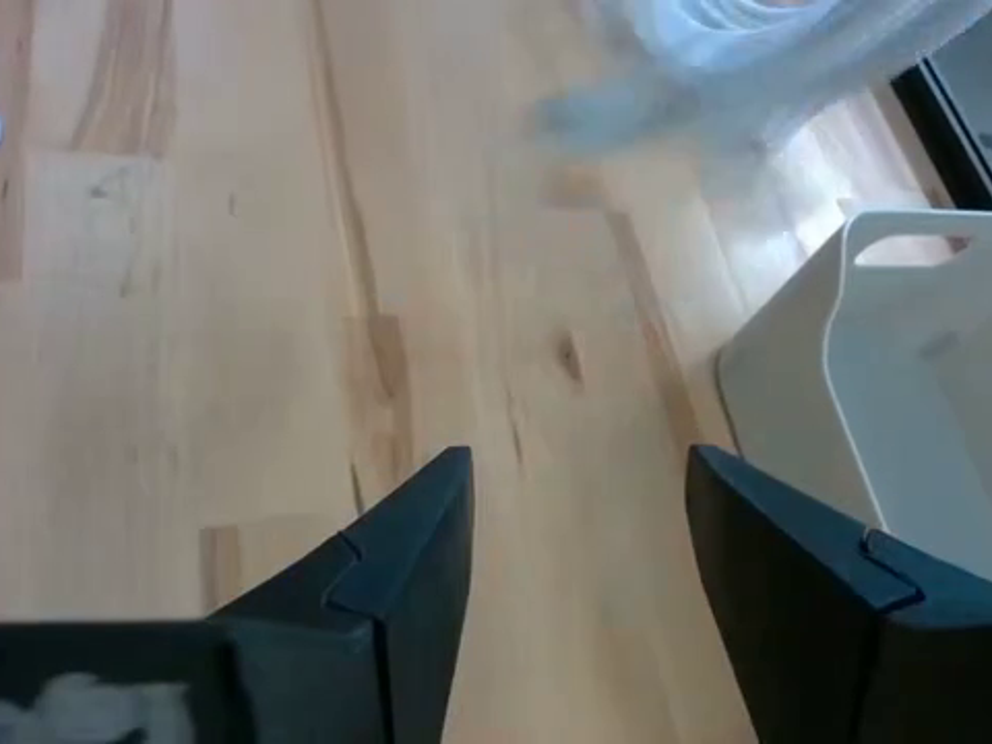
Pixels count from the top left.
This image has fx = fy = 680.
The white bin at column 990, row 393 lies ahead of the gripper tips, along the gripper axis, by 17.6 cm.
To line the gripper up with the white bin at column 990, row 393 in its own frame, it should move 19.0 cm to the right and 5.7 cm down.
